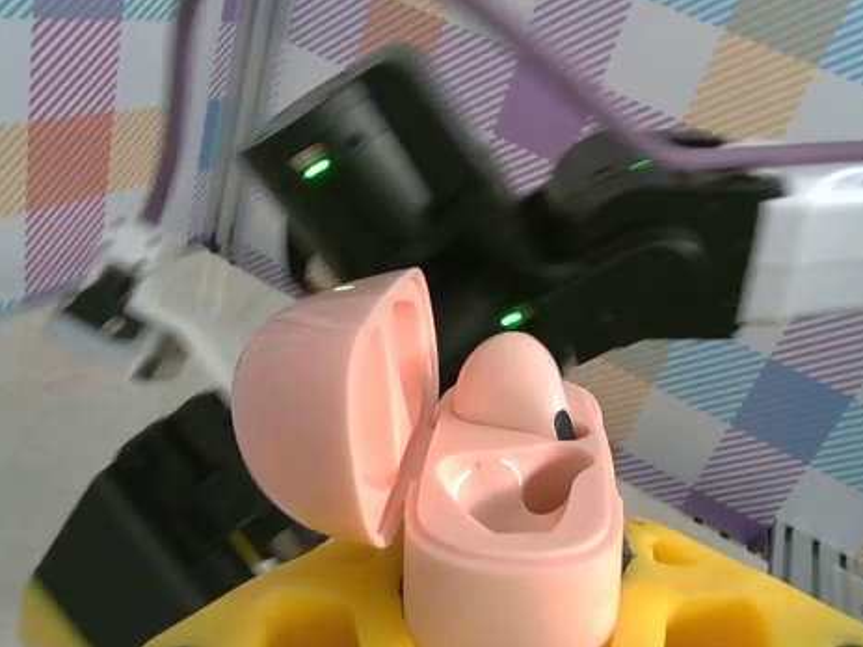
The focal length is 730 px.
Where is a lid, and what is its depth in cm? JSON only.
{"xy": [335, 380], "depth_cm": 6.8}
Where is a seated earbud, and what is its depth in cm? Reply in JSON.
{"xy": [508, 385], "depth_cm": 8.3}
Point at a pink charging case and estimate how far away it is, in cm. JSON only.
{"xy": [508, 510], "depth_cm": 7.4}
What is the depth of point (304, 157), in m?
0.223
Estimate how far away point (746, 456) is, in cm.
76.7
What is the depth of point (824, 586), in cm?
70.5
